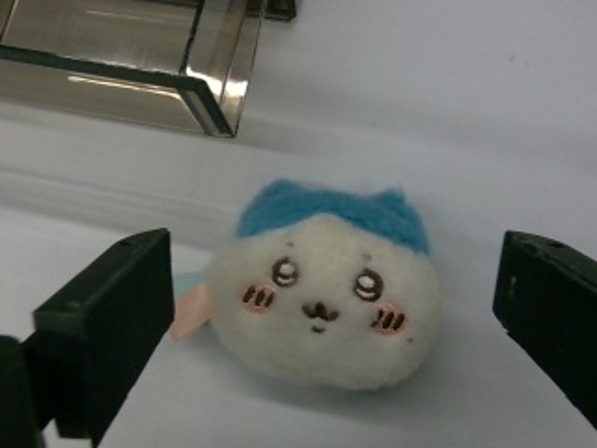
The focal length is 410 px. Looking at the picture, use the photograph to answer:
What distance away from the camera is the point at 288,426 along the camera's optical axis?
0.399ft

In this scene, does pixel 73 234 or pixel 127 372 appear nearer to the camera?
pixel 127 372

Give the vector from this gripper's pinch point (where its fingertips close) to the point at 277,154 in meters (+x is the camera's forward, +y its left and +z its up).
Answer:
(0.033, 0.016, 0.031)

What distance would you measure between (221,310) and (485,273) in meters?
0.085

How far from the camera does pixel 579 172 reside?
138 millimetres

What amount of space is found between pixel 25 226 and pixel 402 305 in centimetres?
13.1

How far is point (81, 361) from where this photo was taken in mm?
60

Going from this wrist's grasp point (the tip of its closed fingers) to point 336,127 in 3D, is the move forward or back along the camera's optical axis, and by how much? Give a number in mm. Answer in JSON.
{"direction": "forward", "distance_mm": 35}

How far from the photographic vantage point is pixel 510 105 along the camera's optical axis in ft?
0.479

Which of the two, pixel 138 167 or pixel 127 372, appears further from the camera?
pixel 138 167

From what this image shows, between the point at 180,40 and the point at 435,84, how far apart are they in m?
0.101

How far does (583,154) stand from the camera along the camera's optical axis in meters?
0.140

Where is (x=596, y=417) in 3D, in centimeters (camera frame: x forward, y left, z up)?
(6.8, -5.0, -3.3)

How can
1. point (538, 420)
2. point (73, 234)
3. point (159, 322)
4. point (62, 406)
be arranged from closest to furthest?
point (62, 406) < point (159, 322) < point (538, 420) < point (73, 234)

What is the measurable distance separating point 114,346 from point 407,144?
11.4cm

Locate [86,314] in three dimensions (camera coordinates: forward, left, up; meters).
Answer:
(0.060, 0.032, -0.014)

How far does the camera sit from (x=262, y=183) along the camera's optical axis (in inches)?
5.61

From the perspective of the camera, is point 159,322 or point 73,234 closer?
point 159,322

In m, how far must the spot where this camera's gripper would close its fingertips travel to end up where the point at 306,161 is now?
0.043

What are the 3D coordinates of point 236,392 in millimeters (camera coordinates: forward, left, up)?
(125, 19, -52)

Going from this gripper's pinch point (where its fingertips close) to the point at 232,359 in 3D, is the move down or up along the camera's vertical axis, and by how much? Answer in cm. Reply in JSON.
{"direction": "down", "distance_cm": 3.6}

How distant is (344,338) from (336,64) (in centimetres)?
10.5

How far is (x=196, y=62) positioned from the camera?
9.0 cm

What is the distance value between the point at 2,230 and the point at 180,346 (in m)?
0.078

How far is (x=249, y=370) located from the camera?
0.126 meters

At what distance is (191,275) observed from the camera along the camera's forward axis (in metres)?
0.134

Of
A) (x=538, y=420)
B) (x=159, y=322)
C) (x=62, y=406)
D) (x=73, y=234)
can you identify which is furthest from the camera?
(x=73, y=234)
